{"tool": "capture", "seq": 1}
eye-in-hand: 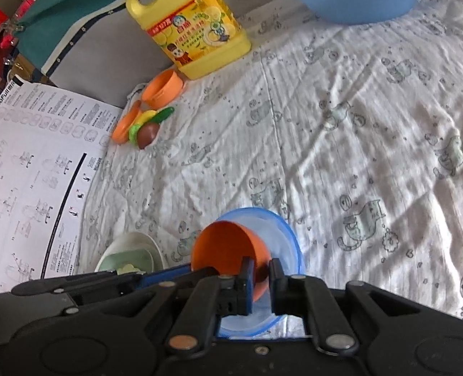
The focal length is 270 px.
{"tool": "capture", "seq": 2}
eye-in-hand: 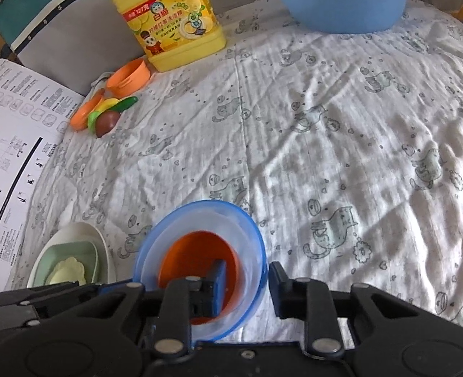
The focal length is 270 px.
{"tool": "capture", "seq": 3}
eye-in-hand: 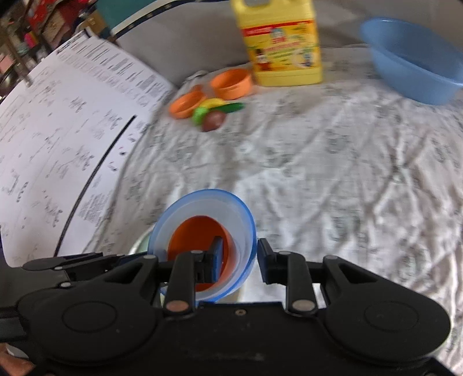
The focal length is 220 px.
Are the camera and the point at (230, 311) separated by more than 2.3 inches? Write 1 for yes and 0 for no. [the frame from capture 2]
1
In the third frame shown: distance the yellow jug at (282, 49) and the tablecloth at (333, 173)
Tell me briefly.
Just about 10.4 inches.
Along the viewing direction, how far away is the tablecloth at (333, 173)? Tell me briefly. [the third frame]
Somewhere near 10.8 inches.
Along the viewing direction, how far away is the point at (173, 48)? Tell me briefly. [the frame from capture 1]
17.5 inches from the camera.
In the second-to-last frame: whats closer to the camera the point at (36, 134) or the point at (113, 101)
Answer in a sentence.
Pretty sure it's the point at (113, 101).
